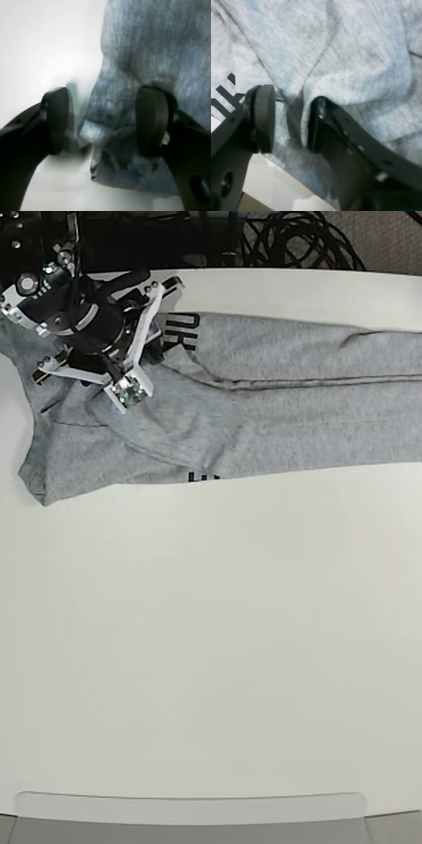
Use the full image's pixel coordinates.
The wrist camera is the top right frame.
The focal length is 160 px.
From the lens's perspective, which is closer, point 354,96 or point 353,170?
point 353,170

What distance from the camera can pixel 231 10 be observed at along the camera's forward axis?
0.347 ft

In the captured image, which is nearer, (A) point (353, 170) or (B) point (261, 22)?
(A) point (353, 170)

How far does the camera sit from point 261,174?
0.138m

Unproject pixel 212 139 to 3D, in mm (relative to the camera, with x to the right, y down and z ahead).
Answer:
(-43, 14, 62)

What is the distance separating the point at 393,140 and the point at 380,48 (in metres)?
0.063

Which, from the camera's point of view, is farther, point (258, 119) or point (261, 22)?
point (261, 22)

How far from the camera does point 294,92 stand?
10.9cm

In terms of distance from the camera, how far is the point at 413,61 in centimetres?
11.4

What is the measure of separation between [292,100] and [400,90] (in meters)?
0.073

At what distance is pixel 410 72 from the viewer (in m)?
0.113

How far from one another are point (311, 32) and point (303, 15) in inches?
0.52

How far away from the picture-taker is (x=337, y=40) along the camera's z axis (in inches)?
4.22

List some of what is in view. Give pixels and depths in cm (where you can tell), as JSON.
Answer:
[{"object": "lettering", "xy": [225, 94], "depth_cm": 11.6}, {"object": "T-shirt", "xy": [345, 73]}]

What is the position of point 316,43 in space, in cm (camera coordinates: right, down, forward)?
(0.0, -4.3, 11.3)

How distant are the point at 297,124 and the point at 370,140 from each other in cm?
5.8

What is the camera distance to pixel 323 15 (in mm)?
114

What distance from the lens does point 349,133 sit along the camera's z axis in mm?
72
